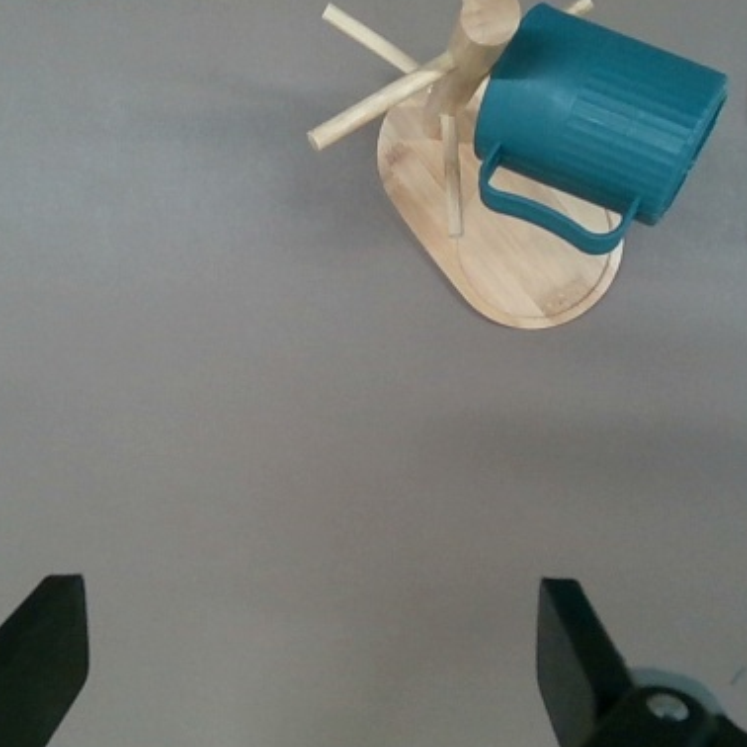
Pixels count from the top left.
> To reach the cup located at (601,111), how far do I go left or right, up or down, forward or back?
Right: 11.6 cm, up: 14.4 cm and forward: 18.4 cm.
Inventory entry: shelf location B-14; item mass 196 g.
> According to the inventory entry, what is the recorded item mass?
196 g
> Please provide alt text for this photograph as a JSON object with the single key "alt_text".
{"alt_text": "A teal mug on a wooden mug tree standing on a plain grey surface, with the dark fingers of an open gripper at the lower edge."}
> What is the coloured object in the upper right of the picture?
A teal mug
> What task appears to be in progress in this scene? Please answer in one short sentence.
A gripper appears to be placing a mug on a wooden mug stand or removing one from it.
